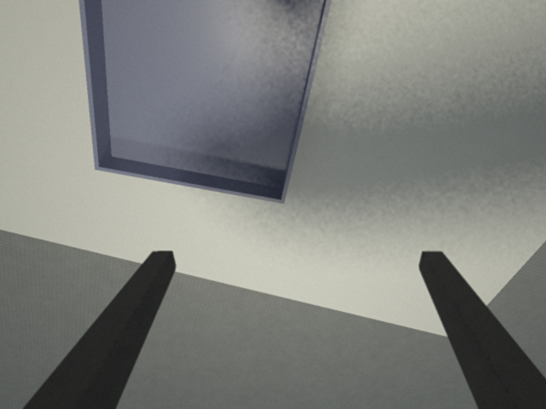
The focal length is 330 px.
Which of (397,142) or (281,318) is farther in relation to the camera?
(281,318)

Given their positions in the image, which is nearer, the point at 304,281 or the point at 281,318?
the point at 304,281

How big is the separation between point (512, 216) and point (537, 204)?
0.025 metres

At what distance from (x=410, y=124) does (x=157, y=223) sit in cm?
25.2

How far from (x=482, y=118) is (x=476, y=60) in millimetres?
48

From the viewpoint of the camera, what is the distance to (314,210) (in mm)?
317

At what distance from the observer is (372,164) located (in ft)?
0.948

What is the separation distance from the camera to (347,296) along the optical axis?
1.223 ft

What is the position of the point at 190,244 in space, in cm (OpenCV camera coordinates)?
(-8.2, 4.0, 34.4)

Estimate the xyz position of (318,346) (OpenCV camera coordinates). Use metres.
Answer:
(0.250, 0.762, 1.756)

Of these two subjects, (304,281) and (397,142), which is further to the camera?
(304,281)

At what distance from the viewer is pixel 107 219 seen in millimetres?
333

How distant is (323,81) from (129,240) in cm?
24.3

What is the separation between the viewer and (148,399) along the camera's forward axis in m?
2.053

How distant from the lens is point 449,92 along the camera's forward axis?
0.834ft

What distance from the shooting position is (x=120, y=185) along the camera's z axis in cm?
31.3

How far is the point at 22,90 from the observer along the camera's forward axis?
10.80 inches

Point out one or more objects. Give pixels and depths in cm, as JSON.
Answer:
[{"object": "tray", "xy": [201, 89], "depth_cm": 26.2}]
